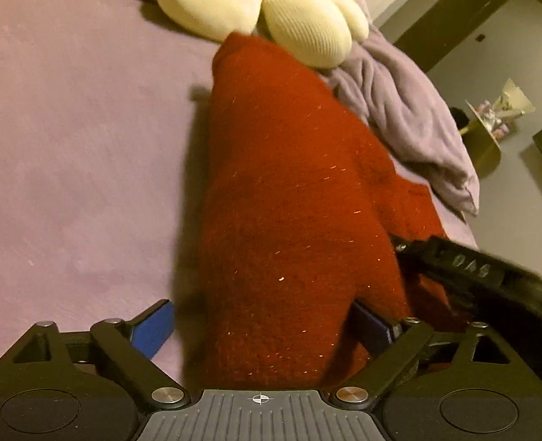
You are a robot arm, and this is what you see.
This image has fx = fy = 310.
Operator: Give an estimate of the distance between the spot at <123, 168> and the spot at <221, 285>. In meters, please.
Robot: 0.111
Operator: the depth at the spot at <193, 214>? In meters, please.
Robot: 0.204
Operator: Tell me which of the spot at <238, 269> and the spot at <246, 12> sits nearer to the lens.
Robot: spot at <238, 269>
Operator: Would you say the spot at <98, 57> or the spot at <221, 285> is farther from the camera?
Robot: spot at <98, 57>
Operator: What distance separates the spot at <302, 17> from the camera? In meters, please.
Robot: 0.417
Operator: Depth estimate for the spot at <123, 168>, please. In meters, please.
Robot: 0.190
